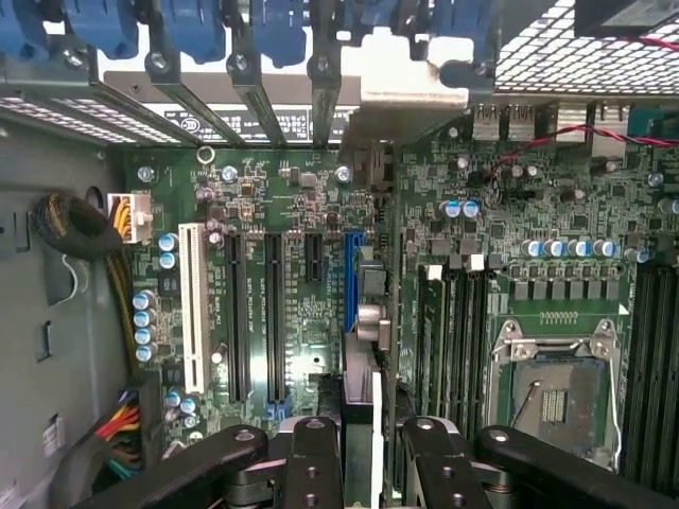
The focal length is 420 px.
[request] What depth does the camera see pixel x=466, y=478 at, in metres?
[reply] The depth is 0.080 metres.
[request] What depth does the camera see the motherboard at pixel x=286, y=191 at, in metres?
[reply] The depth is 0.216 metres.
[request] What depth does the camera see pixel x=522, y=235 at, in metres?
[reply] The depth is 0.225 metres.
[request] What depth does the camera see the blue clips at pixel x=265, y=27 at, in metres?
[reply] The depth is 0.093 metres.
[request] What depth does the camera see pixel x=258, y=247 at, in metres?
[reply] The depth is 0.218 metres.
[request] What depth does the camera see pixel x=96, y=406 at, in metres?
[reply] The depth is 0.194 metres.
